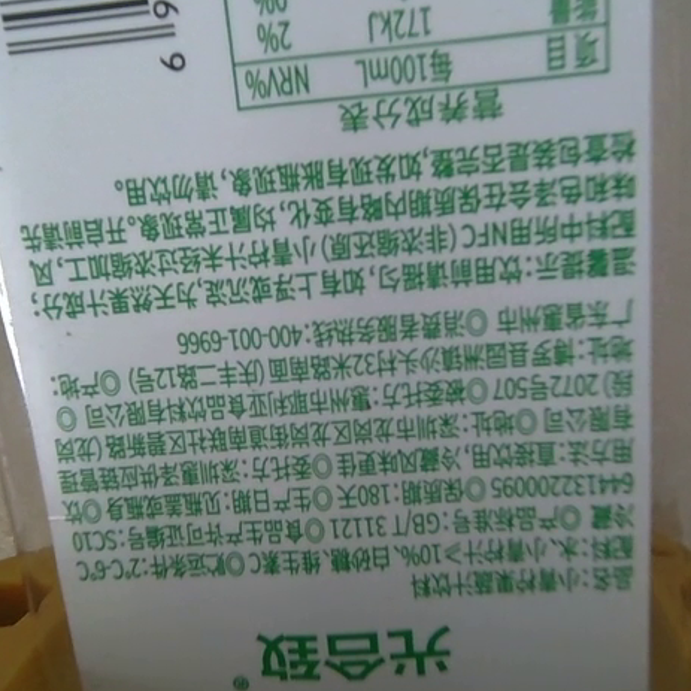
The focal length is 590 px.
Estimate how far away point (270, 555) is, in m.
0.057
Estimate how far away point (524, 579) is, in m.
0.056
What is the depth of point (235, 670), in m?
0.059
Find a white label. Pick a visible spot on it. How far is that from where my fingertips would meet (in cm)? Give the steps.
Where the fingertips would meet: at (367, 550), depth ≈ 9.4 cm
White label: at (323, 229), depth ≈ 5.3 cm
Ahead = object depth - fingertip depth = 5.3 - 9.4 = -4.1 cm
Right of the fingertips ≈ -0.4 cm
Down from the fingertips ≈ -4.4 cm
Distance = sqrt(ahead^2 + right^2 + down^2) = sqrt((-4.1)^2 + (-0.4)^2 + (-4.4)^2) = 6.0 cm
